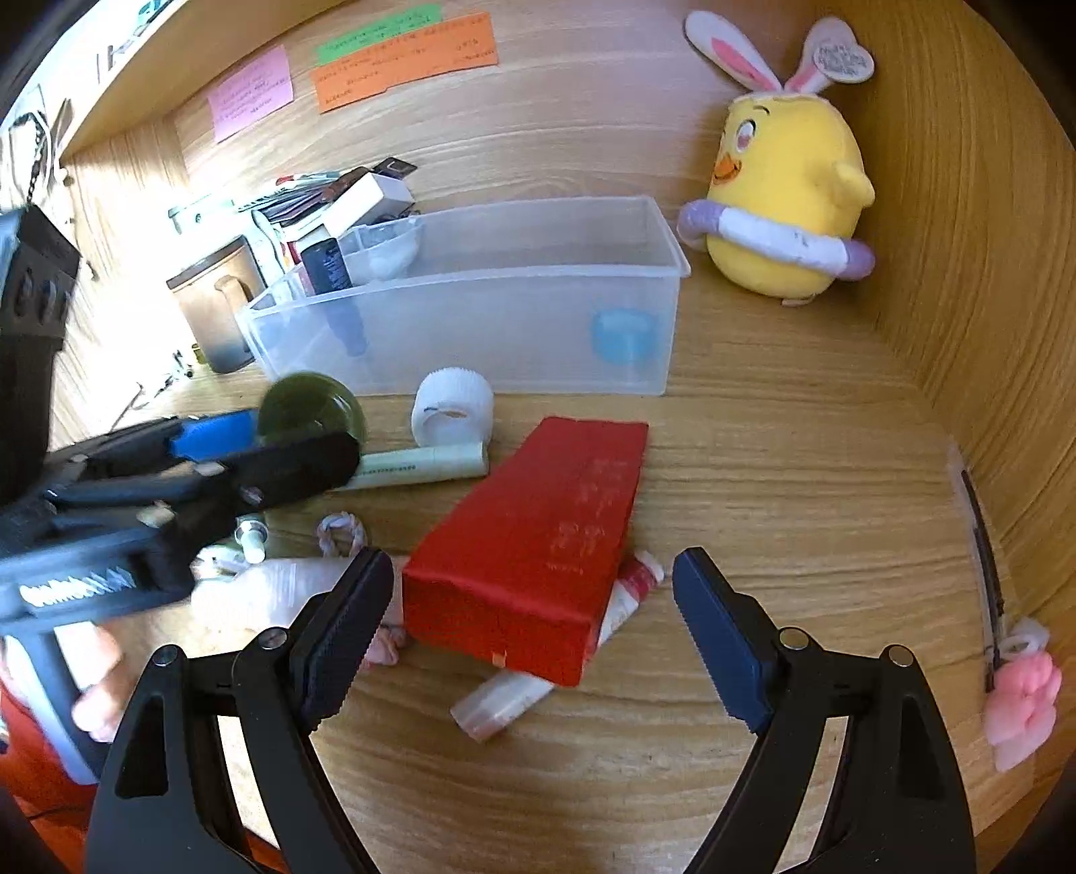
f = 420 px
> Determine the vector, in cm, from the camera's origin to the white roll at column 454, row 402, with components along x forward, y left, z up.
(17.6, 3.3, 1.9)
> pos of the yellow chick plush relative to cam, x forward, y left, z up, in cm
(19.2, -16.9, 16.9)
